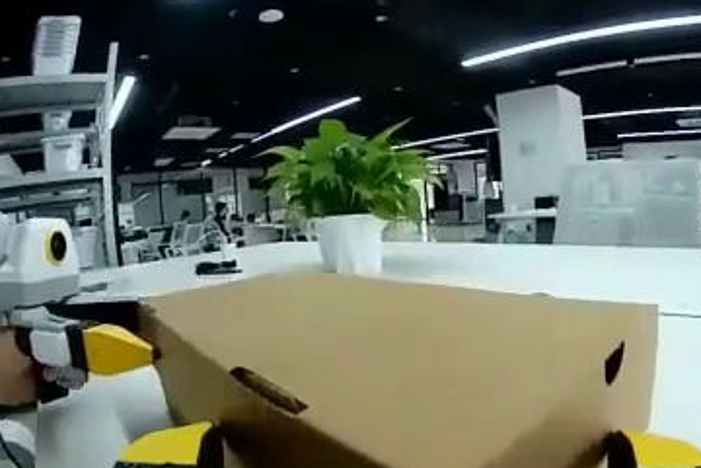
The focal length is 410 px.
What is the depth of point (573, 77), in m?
4.714
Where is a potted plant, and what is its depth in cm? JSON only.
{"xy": [349, 182], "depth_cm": 81.6}
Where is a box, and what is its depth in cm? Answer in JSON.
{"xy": [417, 428], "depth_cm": 8.3}
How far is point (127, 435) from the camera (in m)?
0.232
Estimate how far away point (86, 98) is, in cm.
184.3
